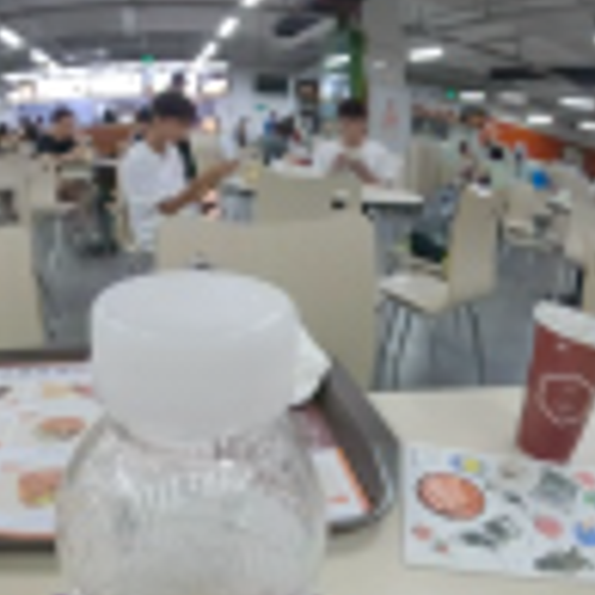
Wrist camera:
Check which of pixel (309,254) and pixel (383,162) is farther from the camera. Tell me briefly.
That's pixel (383,162).
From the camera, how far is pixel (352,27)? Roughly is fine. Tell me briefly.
Its depth is about 6.3 m.
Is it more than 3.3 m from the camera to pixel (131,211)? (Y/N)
N
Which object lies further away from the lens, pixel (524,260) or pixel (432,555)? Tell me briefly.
Looks like pixel (524,260).
